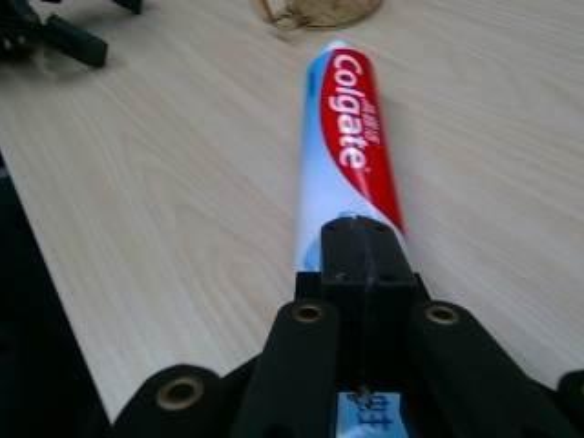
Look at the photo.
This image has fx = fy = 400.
How far is the spot at pixel (400, 302) from the toothpaste tube located at (342, 145)? I need it in cm. A rough figure will do. Say it as you would aloud.

Ten centimetres

What's the as-the-crow-flies distance from the spot at pixel (157, 338) to the spot at pixel (575, 139)? I need it in cm. A rough figure will do. Say it as you would aloud.

Twenty-one centimetres

camera to the toothpaste tube located at (342, 145) distance pls
I need it in cm. A rough figure will do. Say it as you would aloud.

Seventeen centimetres

What's the camera depth reading for the spot at pixel (444, 236)? I need it in cm. A rough figure will do. Say it as you would aloud.

Sixteen centimetres

Camera distance of the spot at pixel (528, 283)? I need it in cm. A rough figure will do. Say it as you would aloud.

Fourteen centimetres

Is the spot at pixel (429, 57) located more distant from the camera compared to the spot at pixel (157, 338)?

Yes

distance camera the spot at pixel (400, 302)
I need it in cm. A rough figure will do. Say it as you would aloud.

Seven centimetres

